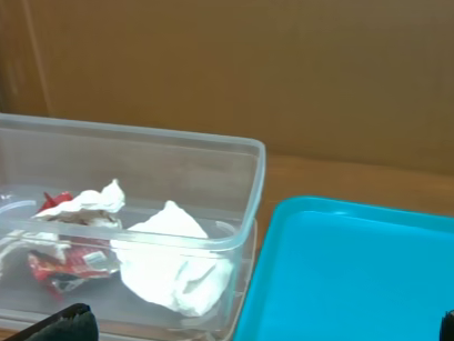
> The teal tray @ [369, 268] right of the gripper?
yes
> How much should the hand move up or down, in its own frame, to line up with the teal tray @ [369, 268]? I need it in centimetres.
down: 16
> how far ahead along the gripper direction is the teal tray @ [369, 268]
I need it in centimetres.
23
